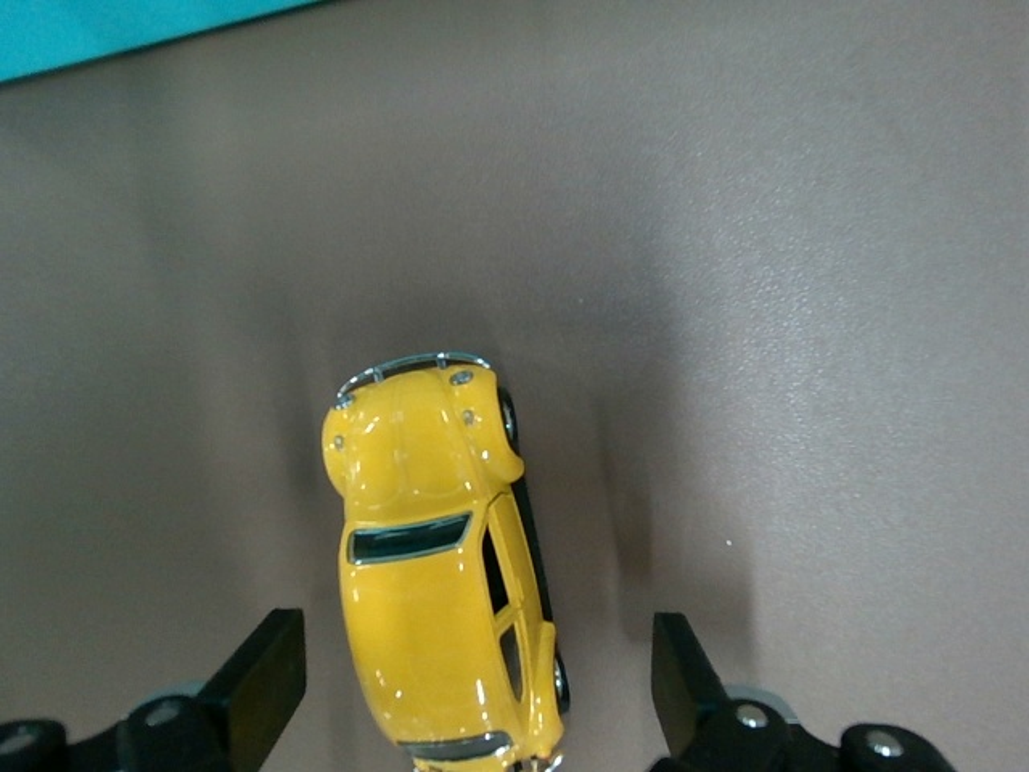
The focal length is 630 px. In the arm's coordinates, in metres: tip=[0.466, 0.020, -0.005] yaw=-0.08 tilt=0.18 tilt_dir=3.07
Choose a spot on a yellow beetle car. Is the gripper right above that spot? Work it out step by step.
Yellow beetle car: at (452, 634)
Spot straight below the gripper: (480, 628)
Error right in the image ≈ 0.006 m (measured in the arm's xy plane; from this camera angle, the point appears left of the landing spot)
Error up in the image ≈ 0.018 m
Image right, in the arm's axes = (cos(yaw), sin(yaw)) = (cos(-0.08), sin(-0.08)) = (0.997, -0.080)
Image up, in the arm's axes = (-sin(yaw), cos(yaw)) = (0.080, 0.997)
Move = error right × image right + error up × image up = 0.006 × (0.997, -0.080) + 0.018 × (0.080, 0.997) = (0.007, 0.017) m
Goal = tip + move = (0.466, 0.020) + (0.007, 0.017) = (0.473, 0.037) m
Length of the move = √(0.007² + 0.017²) = 0.018 m
Lined up (within 0.02 m)? 0.018 < 0.02, so yes
